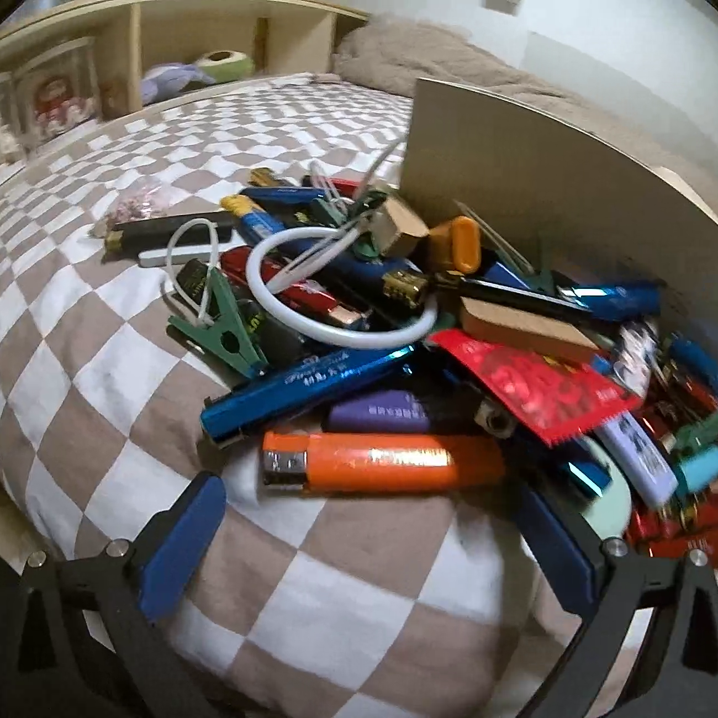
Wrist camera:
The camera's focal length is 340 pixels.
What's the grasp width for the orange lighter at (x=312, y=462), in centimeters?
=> 1.9cm or so.
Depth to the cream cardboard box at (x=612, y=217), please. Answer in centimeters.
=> The cream cardboard box at (x=612, y=217) sits about 14.2cm away.
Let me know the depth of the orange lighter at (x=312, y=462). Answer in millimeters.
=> Looks like 102mm.
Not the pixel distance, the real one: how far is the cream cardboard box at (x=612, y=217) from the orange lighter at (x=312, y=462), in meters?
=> The distance is about 0.204m.
